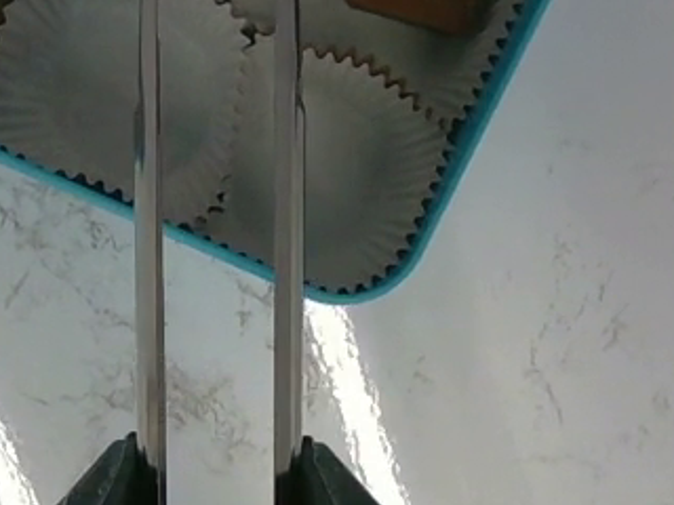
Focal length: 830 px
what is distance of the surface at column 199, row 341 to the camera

26.3 cm.

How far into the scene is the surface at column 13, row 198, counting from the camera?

25.1 cm.

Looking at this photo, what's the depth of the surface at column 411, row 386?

27.4 cm.

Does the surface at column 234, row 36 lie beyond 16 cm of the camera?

Yes.

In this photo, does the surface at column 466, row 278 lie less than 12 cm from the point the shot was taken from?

No.

